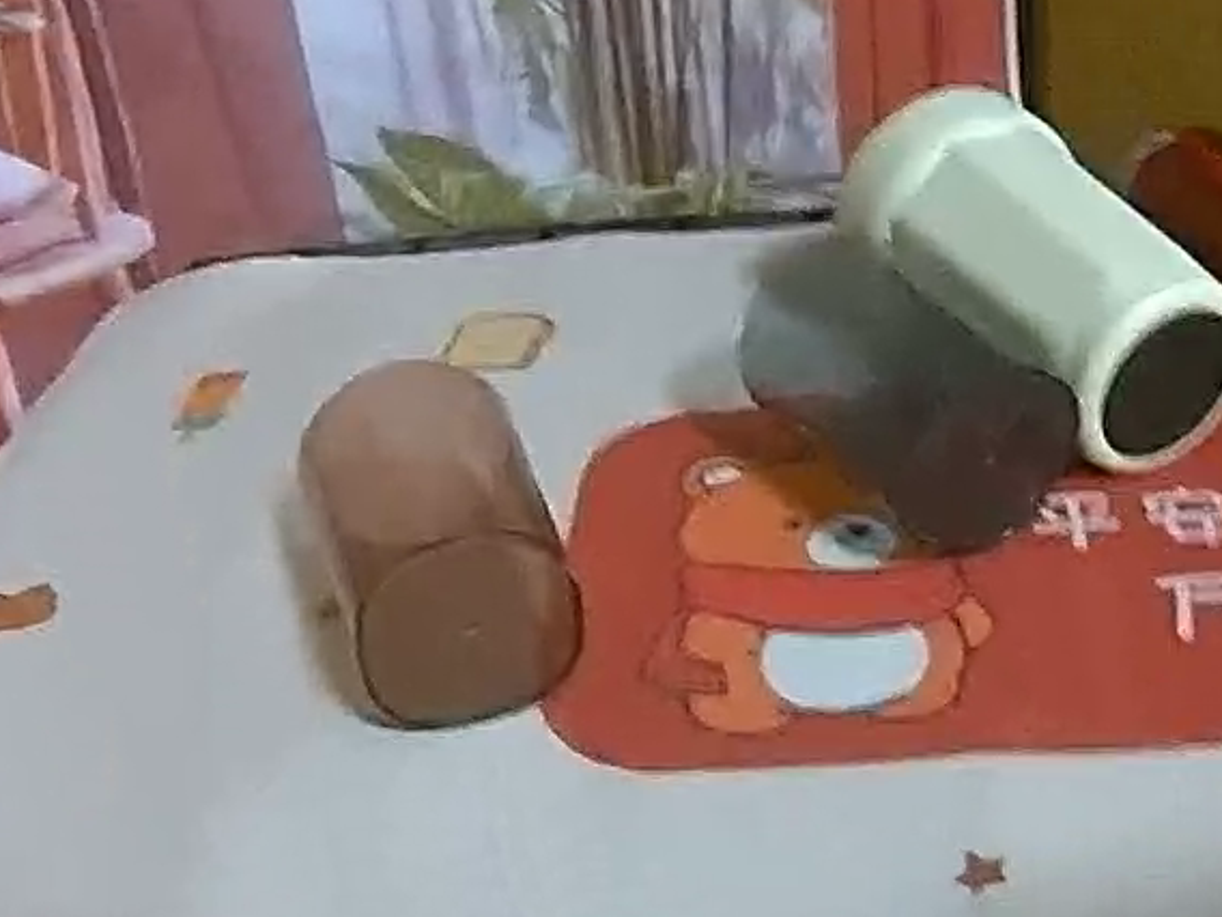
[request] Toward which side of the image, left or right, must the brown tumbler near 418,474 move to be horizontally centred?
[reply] right
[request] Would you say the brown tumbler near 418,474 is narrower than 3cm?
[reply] No.
